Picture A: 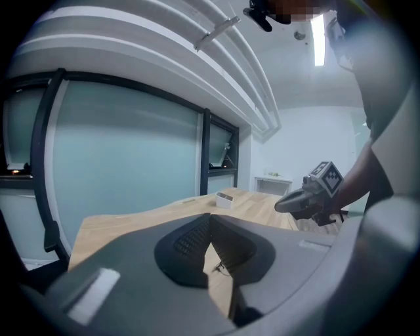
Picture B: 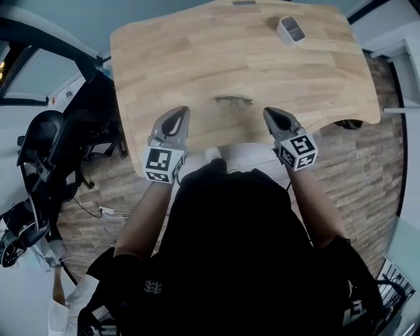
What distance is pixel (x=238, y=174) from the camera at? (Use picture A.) Roughly 208.7 cm from the viewpoint.
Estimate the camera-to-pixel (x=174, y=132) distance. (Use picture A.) It's roughly 108.9 cm from the lens.
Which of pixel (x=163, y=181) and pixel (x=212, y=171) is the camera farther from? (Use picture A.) Pixel (x=212, y=171) is deeper.
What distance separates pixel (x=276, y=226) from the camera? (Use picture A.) Roughly 42.0 cm.
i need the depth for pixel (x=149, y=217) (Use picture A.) Looks like 47.6 cm.
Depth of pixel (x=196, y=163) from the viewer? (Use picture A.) Estimated at 136.4 cm.
